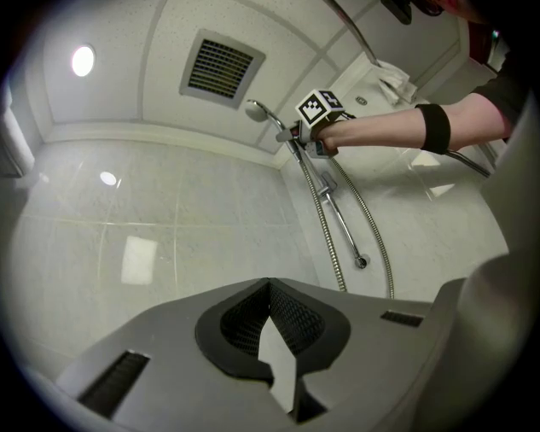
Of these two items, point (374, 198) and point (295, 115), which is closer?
point (374, 198)

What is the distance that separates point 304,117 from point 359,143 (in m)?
0.142

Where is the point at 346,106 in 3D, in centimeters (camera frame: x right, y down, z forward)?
(35.5, -50.4, 43.4)

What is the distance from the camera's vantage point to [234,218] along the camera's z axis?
0.492 metres

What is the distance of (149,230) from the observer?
305 millimetres

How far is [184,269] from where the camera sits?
0.321m

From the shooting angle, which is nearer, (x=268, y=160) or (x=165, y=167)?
(x=165, y=167)

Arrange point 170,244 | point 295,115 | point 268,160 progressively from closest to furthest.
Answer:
1. point 170,244
2. point 295,115
3. point 268,160

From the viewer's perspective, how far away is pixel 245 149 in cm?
67.1

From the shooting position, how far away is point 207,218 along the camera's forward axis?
0.433 metres

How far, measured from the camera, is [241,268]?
417 mm

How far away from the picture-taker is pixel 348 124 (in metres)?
0.224

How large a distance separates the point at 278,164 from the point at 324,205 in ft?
1.394

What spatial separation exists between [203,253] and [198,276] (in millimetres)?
70

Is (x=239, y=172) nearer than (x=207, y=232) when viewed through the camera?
No

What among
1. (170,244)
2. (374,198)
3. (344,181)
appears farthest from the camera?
(344,181)

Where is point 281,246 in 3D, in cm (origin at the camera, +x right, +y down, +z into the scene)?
(5.2, 13.2, 55.3)

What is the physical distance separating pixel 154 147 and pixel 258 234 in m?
0.602

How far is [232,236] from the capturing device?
1.485 feet

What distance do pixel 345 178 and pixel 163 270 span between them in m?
0.687

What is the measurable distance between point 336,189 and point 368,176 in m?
0.141

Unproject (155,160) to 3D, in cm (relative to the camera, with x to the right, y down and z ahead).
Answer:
(-46.3, -22.2, 39.7)

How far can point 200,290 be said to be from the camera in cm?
31.6
